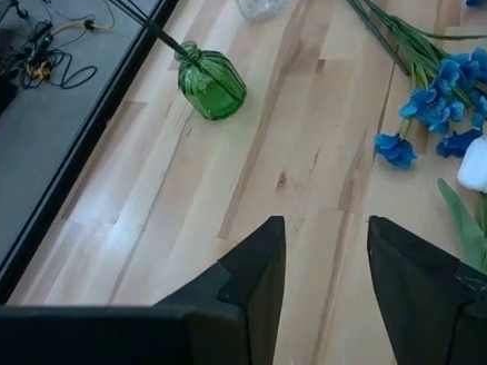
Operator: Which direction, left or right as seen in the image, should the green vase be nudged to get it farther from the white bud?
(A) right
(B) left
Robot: B
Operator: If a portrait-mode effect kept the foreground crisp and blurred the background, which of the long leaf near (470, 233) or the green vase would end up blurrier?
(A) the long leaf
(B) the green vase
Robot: B
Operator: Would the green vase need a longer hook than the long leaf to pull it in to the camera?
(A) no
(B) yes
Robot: B
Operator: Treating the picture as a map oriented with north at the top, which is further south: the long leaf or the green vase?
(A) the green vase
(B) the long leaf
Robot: B
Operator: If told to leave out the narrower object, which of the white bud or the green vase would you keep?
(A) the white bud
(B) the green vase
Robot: B
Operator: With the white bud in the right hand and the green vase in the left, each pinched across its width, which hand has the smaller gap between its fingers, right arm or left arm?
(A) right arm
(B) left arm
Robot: A
